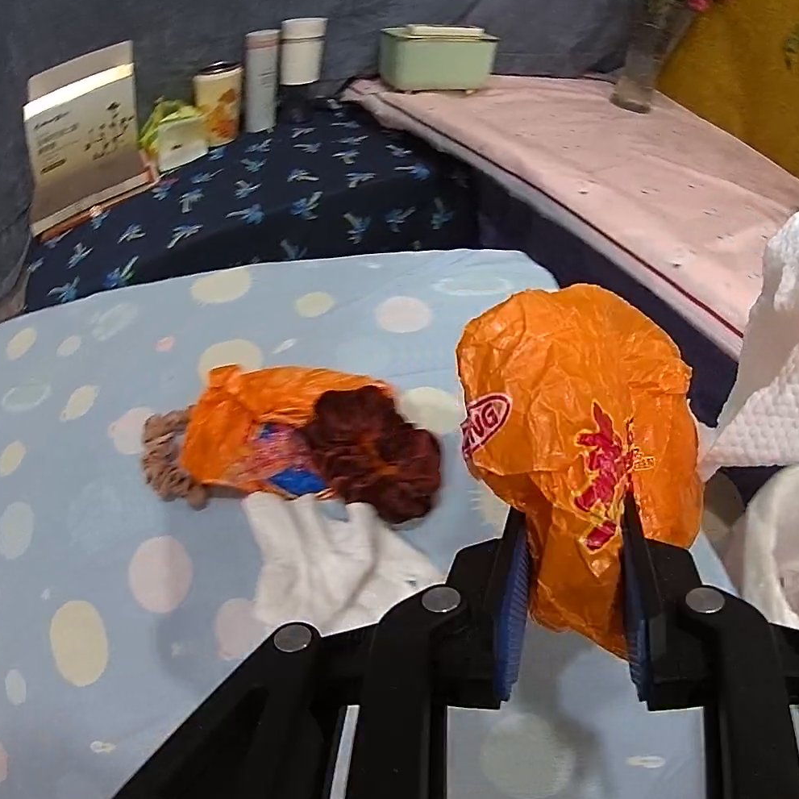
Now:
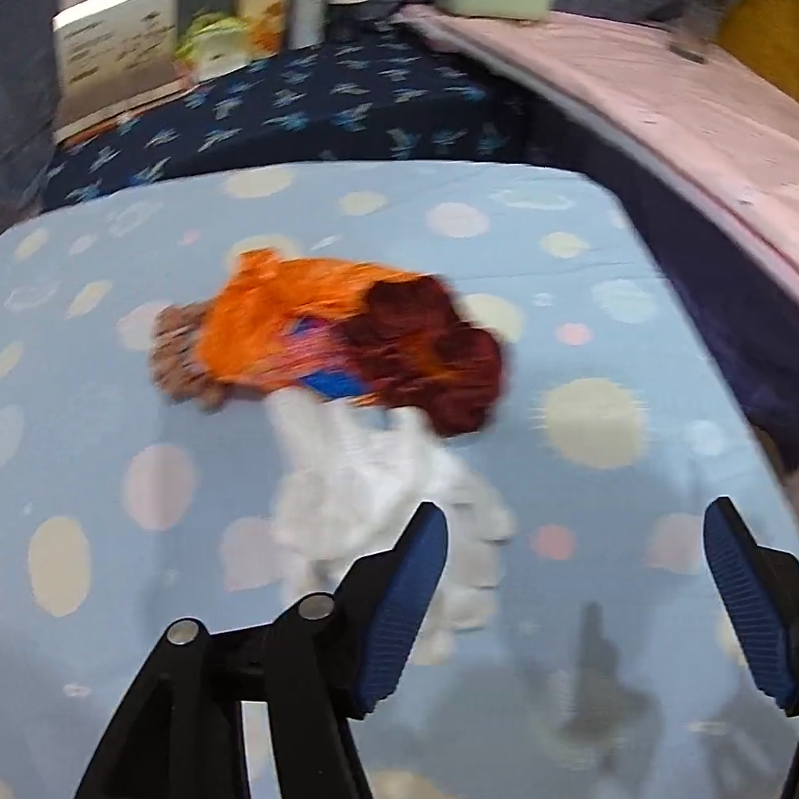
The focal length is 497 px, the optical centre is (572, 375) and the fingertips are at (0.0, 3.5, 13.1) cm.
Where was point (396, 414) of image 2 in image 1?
[350, 509]
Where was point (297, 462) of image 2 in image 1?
[271, 554]
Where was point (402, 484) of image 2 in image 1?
[360, 567]
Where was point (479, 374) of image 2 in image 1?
[418, 469]
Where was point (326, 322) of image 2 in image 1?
[288, 426]
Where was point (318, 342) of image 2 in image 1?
[282, 444]
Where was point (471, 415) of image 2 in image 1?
[415, 504]
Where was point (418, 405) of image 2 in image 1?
[368, 500]
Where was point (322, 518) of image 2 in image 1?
[296, 599]
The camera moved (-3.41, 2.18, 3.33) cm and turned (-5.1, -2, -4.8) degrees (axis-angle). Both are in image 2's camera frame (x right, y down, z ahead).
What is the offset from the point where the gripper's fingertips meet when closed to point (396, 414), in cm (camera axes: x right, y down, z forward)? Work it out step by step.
In image 1: (350, 509)
Lens distortion: too large to triangulate
Depth by eye ≈ 22.4 cm
Right of the camera ≈ -8.4 cm
Down from the camera ≈ 1.9 cm
Offset = (right, down, depth) - fingertips = (-8.4, 1.9, 22.4) - (0.0, 3.5, 13.1) = (-8.4, -1.6, 9.3) cm
Would closing now pinch that exact spot? no
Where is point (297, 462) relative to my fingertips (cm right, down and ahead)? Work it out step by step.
In image 1: (271, 554)
Lens distortion: too large to triangulate
Depth by eye ≈ 18.4 cm
Right of the camera ≈ -11.6 cm
Down from the camera ≈ 3.7 cm
Offset = (right, down, depth) - fingertips = (-11.6, 3.7, 18.4) - (0.0, 3.5, 13.1) = (-11.6, 0.2, 5.3) cm
Would closing now pinch that exact spot? no
